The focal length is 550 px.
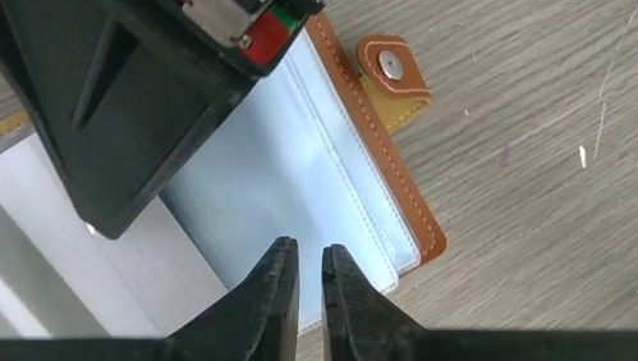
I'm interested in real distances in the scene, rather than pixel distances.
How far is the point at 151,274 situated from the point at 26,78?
0.068 m

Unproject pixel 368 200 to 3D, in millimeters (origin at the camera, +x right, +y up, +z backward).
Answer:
(16, -6, -173)

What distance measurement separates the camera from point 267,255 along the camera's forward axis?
0.133m

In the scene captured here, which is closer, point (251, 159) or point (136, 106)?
point (136, 106)

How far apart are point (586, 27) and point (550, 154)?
0.163 ft

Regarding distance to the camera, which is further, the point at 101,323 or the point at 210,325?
the point at 101,323

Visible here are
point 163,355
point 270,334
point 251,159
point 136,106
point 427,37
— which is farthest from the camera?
point 427,37

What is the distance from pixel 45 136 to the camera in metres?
0.126

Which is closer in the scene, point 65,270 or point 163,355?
point 163,355

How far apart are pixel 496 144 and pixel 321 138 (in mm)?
73

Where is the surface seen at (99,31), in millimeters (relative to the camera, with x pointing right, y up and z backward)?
(-41, 28, -103)

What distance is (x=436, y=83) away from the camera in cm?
19.4

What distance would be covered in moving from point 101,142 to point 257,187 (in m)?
0.054

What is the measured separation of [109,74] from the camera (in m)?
0.107

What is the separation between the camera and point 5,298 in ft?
0.493

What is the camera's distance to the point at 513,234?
0.208 meters

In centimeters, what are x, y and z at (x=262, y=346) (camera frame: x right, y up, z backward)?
(-0.8, -2.4, -7.9)

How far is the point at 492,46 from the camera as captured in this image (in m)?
0.199

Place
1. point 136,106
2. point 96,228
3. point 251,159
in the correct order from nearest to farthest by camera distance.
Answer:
point 136,106
point 96,228
point 251,159

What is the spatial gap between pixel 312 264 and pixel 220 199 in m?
0.035

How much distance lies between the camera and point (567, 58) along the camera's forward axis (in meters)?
0.208

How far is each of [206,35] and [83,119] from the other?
4.8 cm

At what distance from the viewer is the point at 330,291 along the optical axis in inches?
4.19
